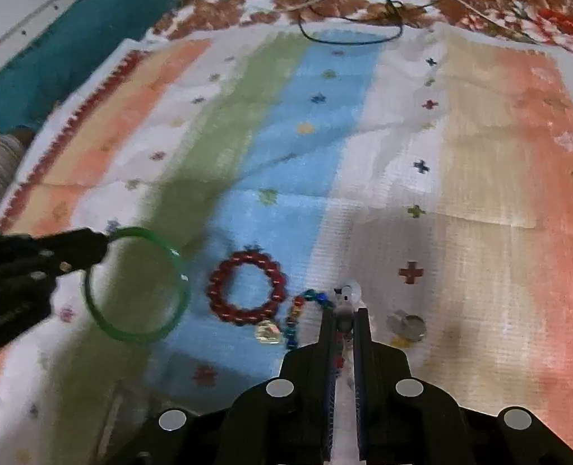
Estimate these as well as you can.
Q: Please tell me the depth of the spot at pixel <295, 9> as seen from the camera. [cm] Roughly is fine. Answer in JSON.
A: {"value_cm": 63}
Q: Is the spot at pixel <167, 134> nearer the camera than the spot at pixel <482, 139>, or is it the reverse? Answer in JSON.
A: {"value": "spot at pixel <482, 139>"}
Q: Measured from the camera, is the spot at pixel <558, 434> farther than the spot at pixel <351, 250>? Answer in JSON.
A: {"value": false}
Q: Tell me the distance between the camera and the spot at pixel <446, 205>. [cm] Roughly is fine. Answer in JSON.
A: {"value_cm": 29}
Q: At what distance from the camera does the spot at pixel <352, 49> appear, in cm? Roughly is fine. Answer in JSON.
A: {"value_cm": 49}
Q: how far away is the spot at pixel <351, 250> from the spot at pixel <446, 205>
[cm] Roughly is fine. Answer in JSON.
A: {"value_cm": 10}
